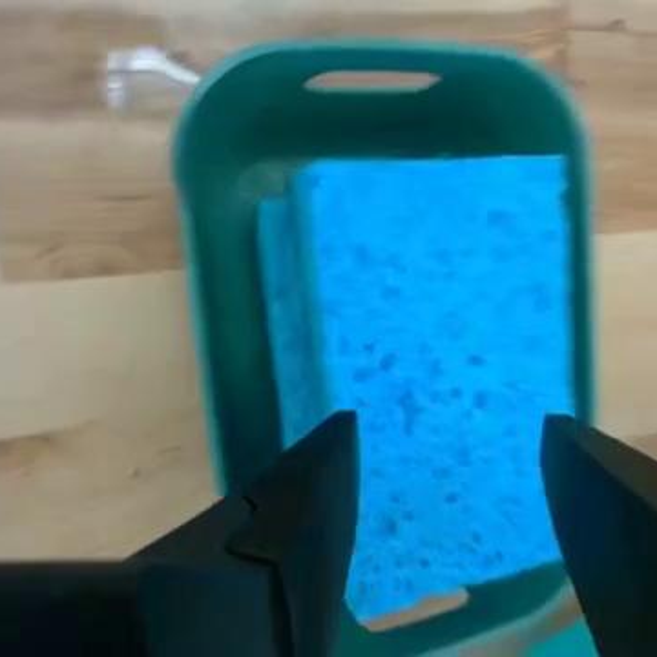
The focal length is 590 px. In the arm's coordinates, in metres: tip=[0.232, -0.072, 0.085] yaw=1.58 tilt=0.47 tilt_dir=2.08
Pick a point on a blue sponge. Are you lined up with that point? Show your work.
Blue sponge: at (437, 347)
Spot straight below the gripper: (400, 404)
Offset right in the picture ≈ 0.009 m
Offset up in the picture ≈ 0.013 m
Picture right, in the arm's axes = (cos(yaw), sin(yaw)) = (cos(1.58), sin(1.58)) = (-0.009, 1.000)
Picture up, in the arm's axes = (-sin(yaw), cos(yaw)) = (-1.000, -0.009)
Move = offset right * picture right + offset up * picture up = 0.009 * (-0.009, 1.000) + 0.013 * (-1.000, -0.009) = (-0.013, 0.009) m
Target = tip + move = (0.232, -0.072) + (-0.013, 0.009) = (0.219, -0.063) m
Distance to move = sqrt((-0.013)^2 + 0.009^2) = 0.016 m
Lined up (within 0.02 m)? 0.016 < 0.02, so yes
